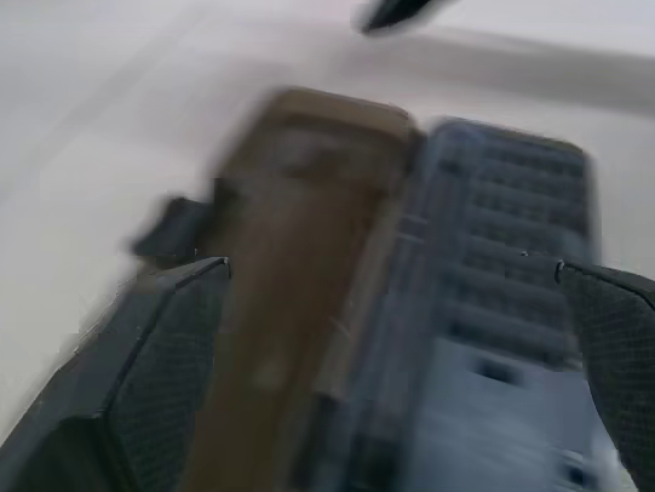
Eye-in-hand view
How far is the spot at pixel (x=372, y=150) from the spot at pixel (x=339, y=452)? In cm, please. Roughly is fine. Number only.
15
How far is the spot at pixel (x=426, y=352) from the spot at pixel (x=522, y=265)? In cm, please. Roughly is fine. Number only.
6
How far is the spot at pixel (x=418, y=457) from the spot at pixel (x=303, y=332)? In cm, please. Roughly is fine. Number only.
6
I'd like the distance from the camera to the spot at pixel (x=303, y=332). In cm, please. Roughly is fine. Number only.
17
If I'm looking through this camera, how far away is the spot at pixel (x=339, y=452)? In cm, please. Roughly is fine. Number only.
14
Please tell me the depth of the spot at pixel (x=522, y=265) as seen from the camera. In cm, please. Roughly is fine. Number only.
18
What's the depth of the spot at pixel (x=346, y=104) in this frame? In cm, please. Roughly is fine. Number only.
26
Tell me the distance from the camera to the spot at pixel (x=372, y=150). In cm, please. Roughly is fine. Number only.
24
